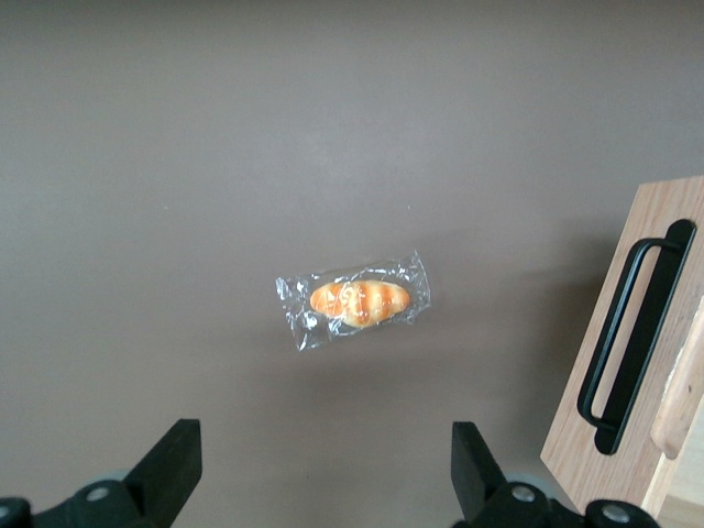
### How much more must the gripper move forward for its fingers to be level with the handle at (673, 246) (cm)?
17.8

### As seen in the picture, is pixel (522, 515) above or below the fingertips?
below

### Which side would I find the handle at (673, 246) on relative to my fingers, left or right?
right

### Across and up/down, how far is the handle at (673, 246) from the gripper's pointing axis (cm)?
right by 26.4, up by 4.1

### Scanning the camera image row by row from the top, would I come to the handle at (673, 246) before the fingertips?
yes

